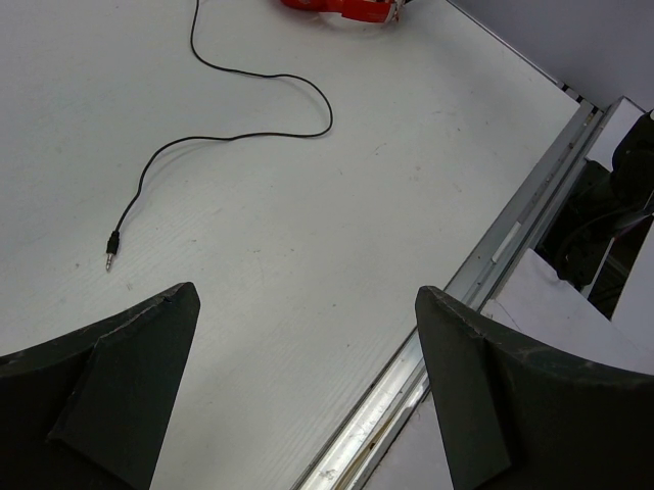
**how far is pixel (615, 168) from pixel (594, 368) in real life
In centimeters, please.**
Straight line: 45.3 centimeters.

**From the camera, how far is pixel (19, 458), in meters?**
That's 0.066 meters.

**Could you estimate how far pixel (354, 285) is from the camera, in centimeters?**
Roughly 38.3 centimeters from the viewpoint.

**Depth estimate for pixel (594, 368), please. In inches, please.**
Roughly 2.9 inches from the viewpoint.

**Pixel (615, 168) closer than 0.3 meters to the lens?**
Nope.

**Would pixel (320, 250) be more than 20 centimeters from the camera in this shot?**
Yep.

